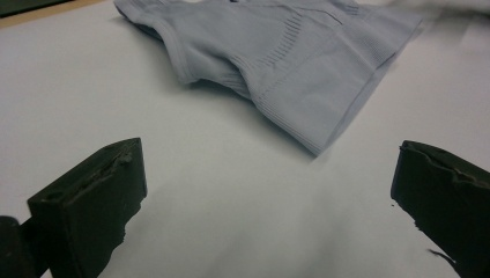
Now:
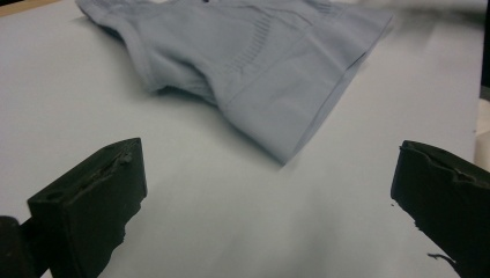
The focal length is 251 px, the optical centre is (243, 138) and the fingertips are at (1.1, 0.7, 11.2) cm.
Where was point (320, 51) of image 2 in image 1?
[350, 50]
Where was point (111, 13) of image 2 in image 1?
[147, 12]
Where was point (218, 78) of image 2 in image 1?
[252, 71]
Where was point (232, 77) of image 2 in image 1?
[265, 71]
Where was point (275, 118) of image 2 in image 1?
[308, 111]
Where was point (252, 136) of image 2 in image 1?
[285, 127]
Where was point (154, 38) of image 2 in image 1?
[189, 34]
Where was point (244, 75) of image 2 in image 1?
[276, 70]
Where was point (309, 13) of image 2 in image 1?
[338, 13]
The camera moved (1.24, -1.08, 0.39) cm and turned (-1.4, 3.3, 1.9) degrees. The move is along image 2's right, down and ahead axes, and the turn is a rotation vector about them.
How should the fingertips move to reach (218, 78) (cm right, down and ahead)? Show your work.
Match in image 1: (252, 71)
Lens distortion: small
With the camera's turn undone = (252, 71) rotated by (1.4, -3.3, -1.9) degrees = (235, 64)
Shift in x = 235 − 218 = 17 px
Pixels from centre = 235 − 243 = -8 px
Depth = (focal length × move right − pixels from centre × move ahead) / shift = (251 × 1.24 − (-8) × 0.39) / 17 = (311.24 − (-3.12)) / 17 = 314.36 / 17 = 18.5 cm
Right of the camera = (x − centre x) × depth / focal length = (218 − 243) × 18.5 / 251 = -1.8 cm
Down from the camera = (y − centre y) × depth / focal length = (78 − 138) × 18.5 / 251 = -4.4 cm
From the fingertips = (right, down, depth) − fingertips = (-1.8, -4.4, 18.5) − (1.1, 0.7, 11.2) = (-2.9, -5.1, 7.3) cm
Is that point where the fingertips would close? no
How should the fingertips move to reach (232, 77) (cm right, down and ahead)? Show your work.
Match in image 1: (265, 71)
Lens distortion: small
With the camera's turn undone = (265, 71) rotated by (1.4, -3.3, -1.9) degrees = (248, 64)
Shift in x = 248 − 232 = 16 px
Pixels from centre = 248 − 243 = 5 px
Depth = (focal length × move right − pixels from centre × move ahead) / shift = (251 × 1.24 − 5 × 0.39) / 16 = (311.24 − 1.95) / 16 = 309.29 / 16 = 19.3 cm
Right of the camera = (x − centre x) × depth / focal length = (232 − 243) × 19.3 / 251 = -0.8 cm
Down from the camera = (y − centre y) × depth / focal length = (77 − 138) × 19.3 / 251 = -4.7 cm
From the fingertips = (right, down, depth) − fingertips = (-0.8, -4.7, 19.3) − (1.1, 0.7, 11.2) = (-1.9, -5.4, 8.1) cm
Is that point where the fingertips would close? no
